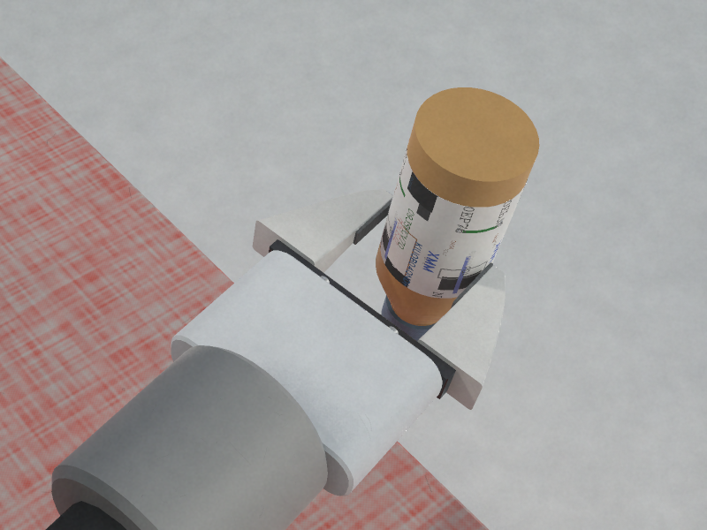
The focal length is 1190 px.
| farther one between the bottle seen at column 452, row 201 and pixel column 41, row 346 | pixel column 41, row 346 |
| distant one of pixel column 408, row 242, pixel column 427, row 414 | pixel column 427, row 414 |
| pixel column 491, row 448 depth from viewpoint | 1542 mm |
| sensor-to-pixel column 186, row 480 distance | 378 mm |
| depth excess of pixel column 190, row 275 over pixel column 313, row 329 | 215 mm |
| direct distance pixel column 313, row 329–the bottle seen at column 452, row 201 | 71 mm |
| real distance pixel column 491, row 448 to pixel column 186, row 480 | 1199 mm |
